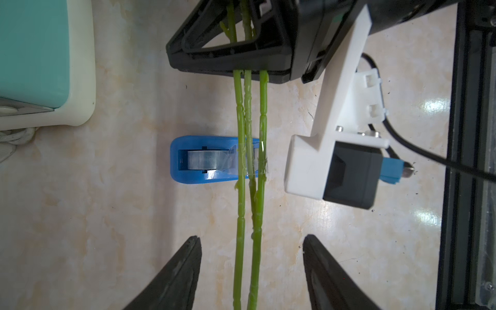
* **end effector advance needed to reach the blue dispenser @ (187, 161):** 11.1 centimeters
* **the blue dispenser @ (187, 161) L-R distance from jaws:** left: 7.2 centimeters
